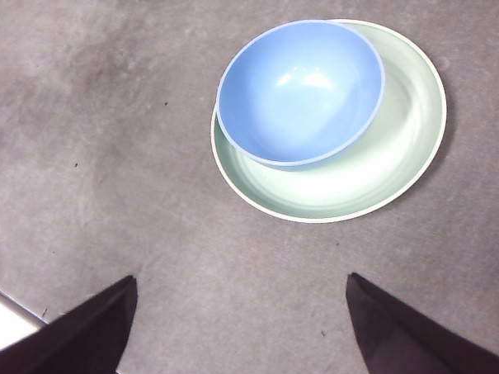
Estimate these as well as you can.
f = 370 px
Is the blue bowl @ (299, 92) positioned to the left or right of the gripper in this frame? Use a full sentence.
The blue bowl @ (299, 92) is positioned to the gripper's right.

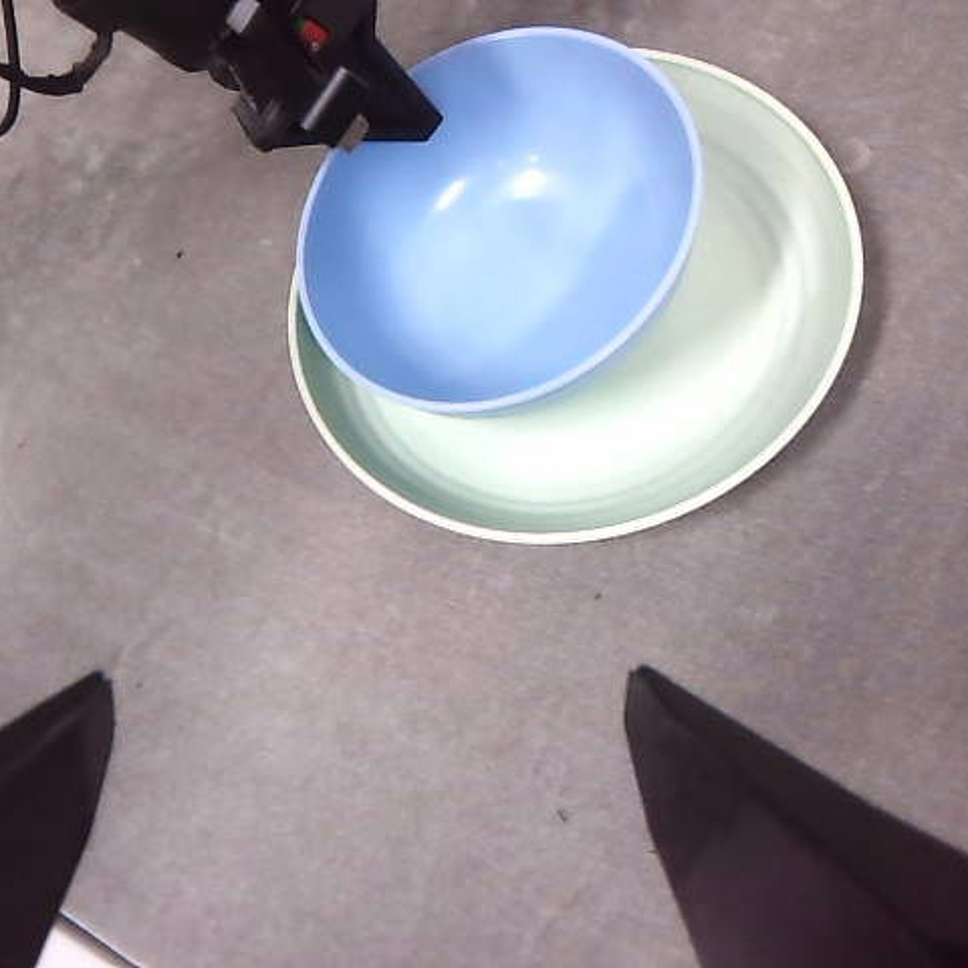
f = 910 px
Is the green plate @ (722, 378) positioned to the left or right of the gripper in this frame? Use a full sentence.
The green plate @ (722, 378) is positioned to the gripper's right.

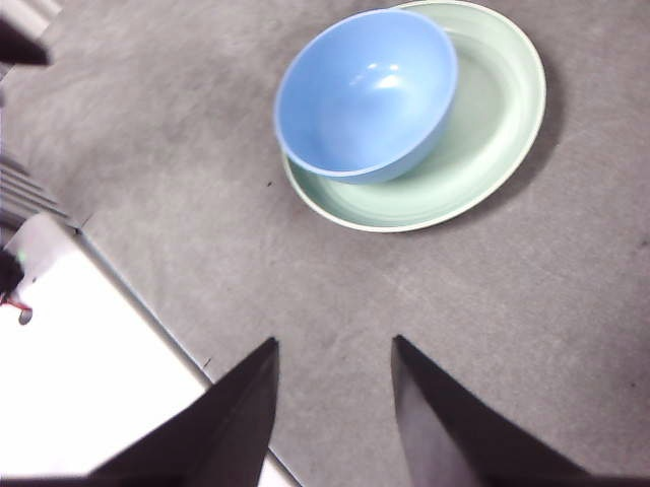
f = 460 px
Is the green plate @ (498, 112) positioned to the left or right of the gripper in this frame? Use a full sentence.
The green plate @ (498, 112) is positioned to the gripper's right.

